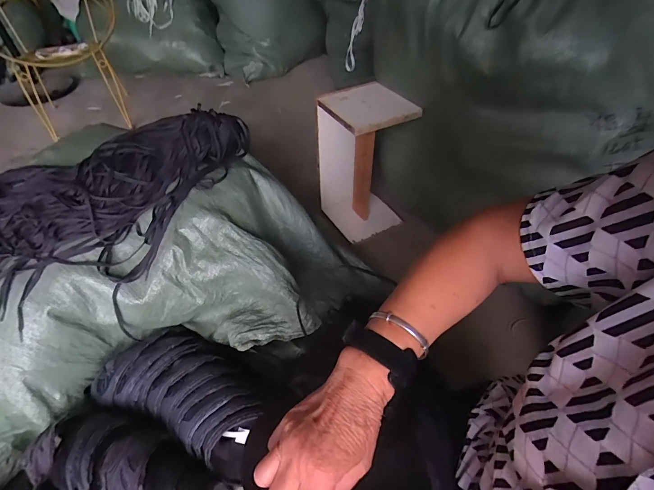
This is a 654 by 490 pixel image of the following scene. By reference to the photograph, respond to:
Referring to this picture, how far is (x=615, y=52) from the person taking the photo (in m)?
0.60

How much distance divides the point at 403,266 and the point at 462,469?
788mm

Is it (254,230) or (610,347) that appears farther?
(254,230)

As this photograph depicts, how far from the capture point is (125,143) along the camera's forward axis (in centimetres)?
75.7

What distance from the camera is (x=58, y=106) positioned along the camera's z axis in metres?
1.96

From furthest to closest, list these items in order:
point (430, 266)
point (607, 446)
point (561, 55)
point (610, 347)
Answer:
point (561, 55) → point (430, 266) → point (610, 347) → point (607, 446)

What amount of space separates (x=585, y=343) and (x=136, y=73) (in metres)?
2.66

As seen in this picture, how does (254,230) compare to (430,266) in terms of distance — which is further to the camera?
(254,230)

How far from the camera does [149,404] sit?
0.68 metres

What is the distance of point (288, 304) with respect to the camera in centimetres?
72.8

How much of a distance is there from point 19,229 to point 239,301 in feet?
1.48

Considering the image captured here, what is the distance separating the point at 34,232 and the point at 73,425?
15.09 inches

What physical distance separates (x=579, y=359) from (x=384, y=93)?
960 mm

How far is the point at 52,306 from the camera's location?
25.20 inches

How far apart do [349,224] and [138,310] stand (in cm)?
71.9

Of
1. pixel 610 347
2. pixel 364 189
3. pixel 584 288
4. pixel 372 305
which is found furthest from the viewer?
pixel 364 189

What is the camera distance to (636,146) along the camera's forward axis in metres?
0.71

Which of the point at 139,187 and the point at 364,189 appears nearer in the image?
the point at 139,187

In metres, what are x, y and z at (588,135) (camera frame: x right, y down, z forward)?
(0.516, -0.216, 0.692)

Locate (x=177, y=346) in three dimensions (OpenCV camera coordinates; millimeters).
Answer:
(-315, 214, 740)

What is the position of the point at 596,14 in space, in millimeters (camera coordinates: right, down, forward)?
(439, -377, 571)

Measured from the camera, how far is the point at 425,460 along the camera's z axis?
360mm

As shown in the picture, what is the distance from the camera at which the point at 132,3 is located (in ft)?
6.51
